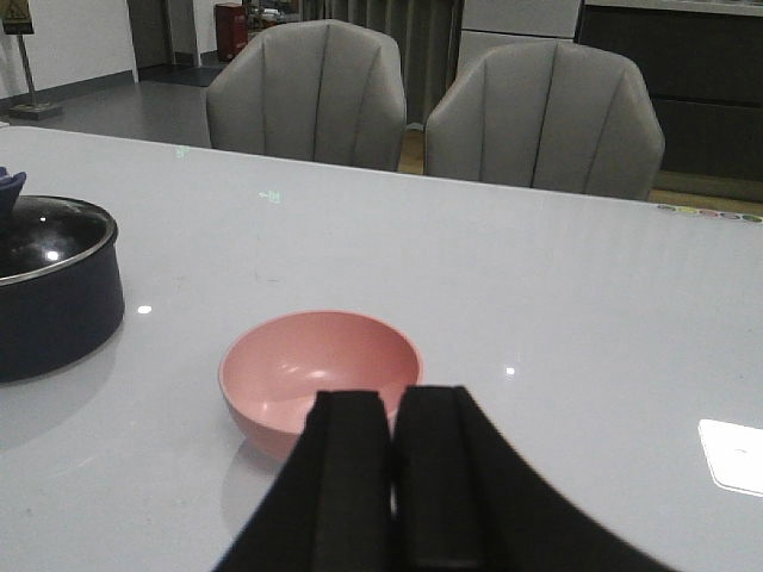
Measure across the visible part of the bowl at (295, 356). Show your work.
True size ≈ 13.2 cm
Edges: (228, 407), (409, 341)
Size in the image = √((409 - 228)² + (407 - 341)²) = 193 px
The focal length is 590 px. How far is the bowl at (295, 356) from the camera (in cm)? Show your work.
Depth = focal length × true size / size in the image = 590 × 13.2 / 193 = 40.4 cm
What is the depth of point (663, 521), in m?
0.363
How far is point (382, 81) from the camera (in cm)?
131.2
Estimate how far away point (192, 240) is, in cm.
68.3
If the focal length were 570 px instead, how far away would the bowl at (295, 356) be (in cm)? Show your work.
Depth = focal length × true size / size in the image = 570 × 13.2 / 193 = 39.0 cm
